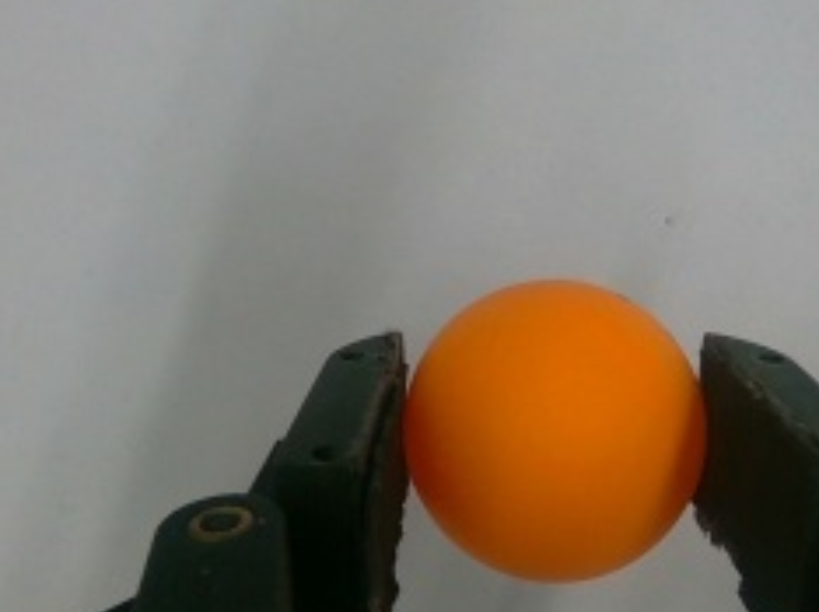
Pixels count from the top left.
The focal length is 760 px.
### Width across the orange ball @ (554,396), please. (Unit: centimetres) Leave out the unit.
3.4

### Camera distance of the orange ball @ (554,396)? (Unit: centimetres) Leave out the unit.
7.9

